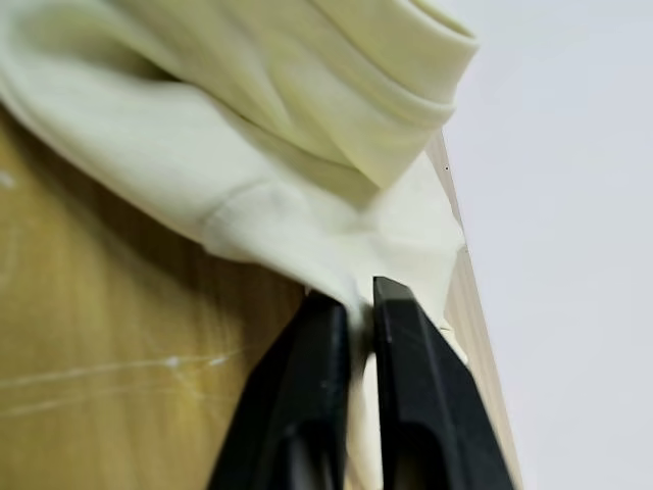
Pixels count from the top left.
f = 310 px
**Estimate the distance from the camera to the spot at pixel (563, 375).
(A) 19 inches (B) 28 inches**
A

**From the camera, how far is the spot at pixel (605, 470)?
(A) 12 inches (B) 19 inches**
B

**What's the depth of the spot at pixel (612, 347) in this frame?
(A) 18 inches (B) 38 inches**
A

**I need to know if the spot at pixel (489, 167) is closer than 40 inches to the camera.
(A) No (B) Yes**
B

